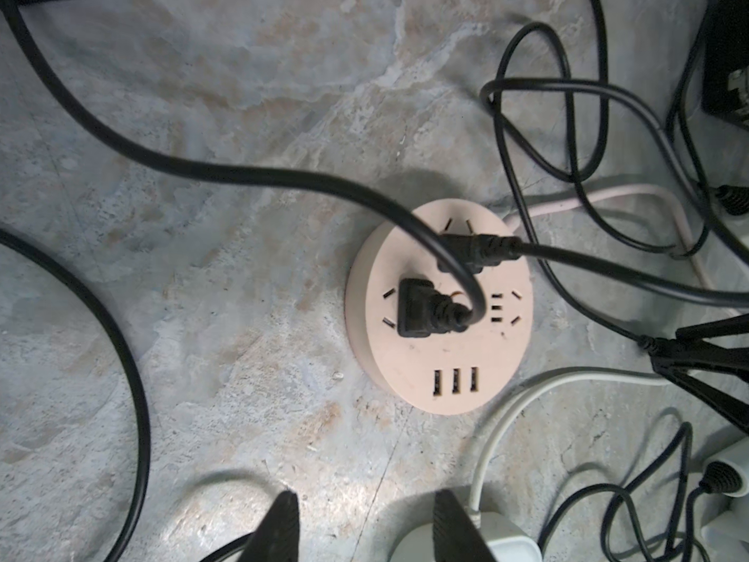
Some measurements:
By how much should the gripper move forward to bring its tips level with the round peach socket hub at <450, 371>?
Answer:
3.6 in
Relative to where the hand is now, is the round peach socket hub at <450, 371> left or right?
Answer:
right
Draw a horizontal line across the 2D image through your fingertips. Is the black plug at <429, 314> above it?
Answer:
yep
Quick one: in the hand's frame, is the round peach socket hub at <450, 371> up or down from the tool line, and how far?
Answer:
down 1.1 in
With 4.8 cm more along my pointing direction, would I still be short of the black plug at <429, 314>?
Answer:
yep
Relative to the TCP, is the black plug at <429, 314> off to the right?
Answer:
yep
